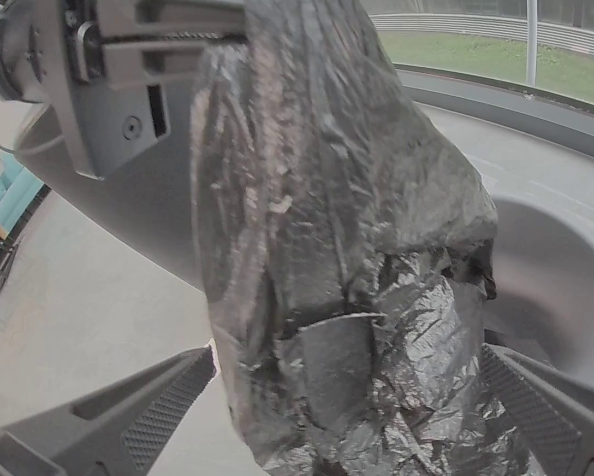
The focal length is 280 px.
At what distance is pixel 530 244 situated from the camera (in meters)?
0.175

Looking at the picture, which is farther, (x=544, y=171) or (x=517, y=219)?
(x=544, y=171)

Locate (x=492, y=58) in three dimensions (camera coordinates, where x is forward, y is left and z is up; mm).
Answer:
(440, -407, 380)

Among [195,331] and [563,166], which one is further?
[195,331]

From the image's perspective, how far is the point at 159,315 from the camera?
0.657m

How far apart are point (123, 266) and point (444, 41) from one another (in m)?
1.107

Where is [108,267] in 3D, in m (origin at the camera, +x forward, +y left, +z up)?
(0.910, 0.654, -0.111)

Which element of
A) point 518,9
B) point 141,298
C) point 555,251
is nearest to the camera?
point 555,251

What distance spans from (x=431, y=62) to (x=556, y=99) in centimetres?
32.4

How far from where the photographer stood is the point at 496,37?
0.397 m

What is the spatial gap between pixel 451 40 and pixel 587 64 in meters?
0.303

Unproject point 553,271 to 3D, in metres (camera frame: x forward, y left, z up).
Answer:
(0.163, -0.193, -0.031)

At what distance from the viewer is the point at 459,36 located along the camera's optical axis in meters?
0.463

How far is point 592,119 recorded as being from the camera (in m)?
0.318

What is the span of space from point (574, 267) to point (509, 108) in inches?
18.13

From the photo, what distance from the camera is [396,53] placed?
2.140 ft

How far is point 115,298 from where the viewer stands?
78.9 centimetres

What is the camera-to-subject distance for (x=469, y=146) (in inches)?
19.19

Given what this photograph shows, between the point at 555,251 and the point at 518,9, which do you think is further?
the point at 518,9

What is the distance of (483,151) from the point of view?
18.26 inches

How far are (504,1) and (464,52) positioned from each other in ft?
0.531

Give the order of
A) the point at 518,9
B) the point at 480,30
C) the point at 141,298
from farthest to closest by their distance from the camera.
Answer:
the point at 141,298 → the point at 480,30 → the point at 518,9

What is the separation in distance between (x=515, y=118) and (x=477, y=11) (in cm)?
23.5
